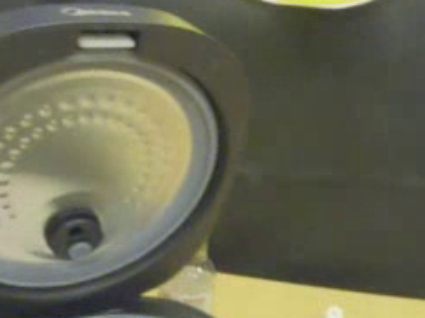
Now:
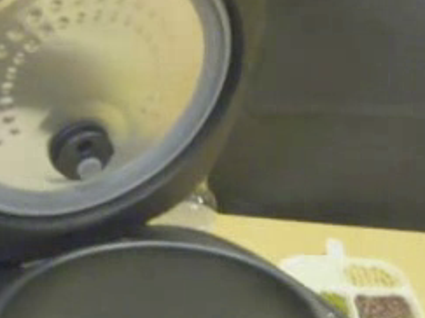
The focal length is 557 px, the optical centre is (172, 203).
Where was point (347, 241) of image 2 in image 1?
[347, 309]
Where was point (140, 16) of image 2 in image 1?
[128, 116]
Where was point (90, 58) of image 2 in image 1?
[82, 152]
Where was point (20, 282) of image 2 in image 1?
out of view
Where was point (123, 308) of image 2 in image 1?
out of view
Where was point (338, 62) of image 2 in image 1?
[352, 129]
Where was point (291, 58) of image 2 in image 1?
[305, 125]
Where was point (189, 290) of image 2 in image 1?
out of view
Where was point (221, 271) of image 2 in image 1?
out of view
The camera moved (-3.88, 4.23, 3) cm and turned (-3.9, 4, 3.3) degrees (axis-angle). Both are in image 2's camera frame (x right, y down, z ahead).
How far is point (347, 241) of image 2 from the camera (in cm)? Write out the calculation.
Match in image 1: (347, 309)
Lens distortion: too large to triangulate
Depth by eye ≈ 77.2 cm
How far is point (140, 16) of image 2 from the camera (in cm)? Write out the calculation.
Match in image 1: (128, 116)
Lens distortion: too large to triangulate
Depth by eye ≈ 32.4 cm
